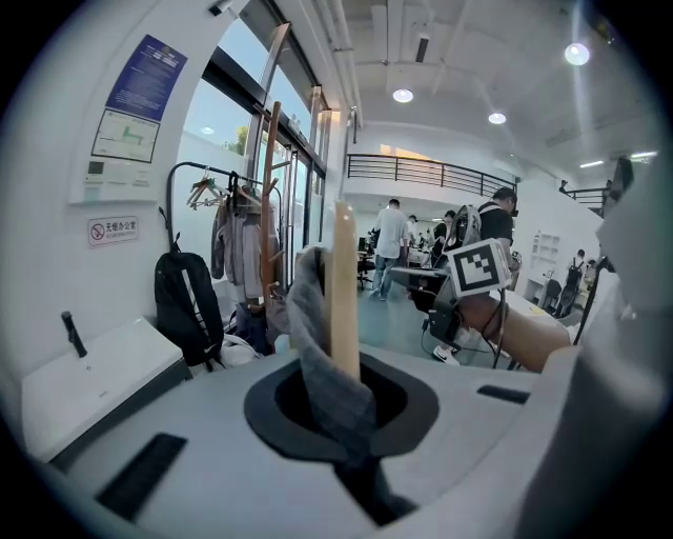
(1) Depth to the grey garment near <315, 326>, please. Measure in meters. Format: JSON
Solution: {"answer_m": 0.09}
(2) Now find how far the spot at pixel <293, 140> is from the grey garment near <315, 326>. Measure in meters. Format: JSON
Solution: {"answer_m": 2.79}
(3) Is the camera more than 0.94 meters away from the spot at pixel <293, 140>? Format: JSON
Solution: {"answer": true}
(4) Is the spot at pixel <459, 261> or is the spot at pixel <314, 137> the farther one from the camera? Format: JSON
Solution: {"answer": "spot at pixel <314, 137>"}
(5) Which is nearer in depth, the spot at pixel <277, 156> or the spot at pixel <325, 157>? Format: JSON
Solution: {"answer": "spot at pixel <277, 156>"}
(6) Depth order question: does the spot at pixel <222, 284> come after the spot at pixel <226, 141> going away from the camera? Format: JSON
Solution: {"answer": true}
